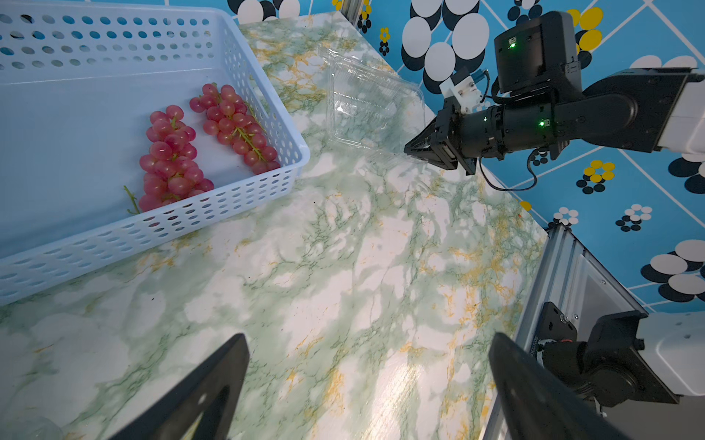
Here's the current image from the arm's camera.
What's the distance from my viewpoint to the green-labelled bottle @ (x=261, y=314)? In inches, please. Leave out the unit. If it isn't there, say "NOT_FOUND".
NOT_FOUND

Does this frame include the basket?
yes

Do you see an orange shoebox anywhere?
no

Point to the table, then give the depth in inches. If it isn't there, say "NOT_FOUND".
(x=343, y=266), 13 inches

